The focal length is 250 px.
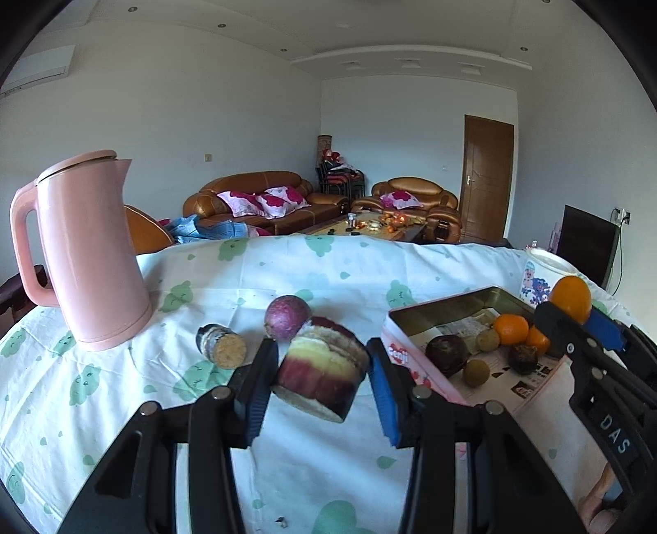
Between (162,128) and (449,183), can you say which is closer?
(162,128)

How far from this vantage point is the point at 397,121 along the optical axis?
3528 millimetres

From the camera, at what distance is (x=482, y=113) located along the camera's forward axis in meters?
2.809

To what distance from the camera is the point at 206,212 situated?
2223 millimetres

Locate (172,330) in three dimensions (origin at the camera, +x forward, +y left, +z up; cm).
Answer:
(26.0, 17.8, -6.0)

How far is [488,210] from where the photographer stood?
3.439 meters

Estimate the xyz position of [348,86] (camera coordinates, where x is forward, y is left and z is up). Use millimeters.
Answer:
(3592, -505, 3600)

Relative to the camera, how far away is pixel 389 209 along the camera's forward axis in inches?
125.71

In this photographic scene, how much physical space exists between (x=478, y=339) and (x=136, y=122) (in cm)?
280.7

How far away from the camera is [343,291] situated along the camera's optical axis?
0.348 m

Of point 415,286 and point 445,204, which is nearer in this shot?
point 415,286

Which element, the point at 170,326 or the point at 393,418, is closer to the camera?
the point at 393,418

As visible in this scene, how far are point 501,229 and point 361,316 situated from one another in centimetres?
445.8

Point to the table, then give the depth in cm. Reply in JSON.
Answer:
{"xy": [312, 263], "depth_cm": 36.2}

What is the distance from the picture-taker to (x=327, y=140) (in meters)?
4.201

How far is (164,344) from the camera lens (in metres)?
0.239

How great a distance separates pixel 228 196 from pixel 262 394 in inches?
100.94

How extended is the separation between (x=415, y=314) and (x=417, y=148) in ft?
14.112
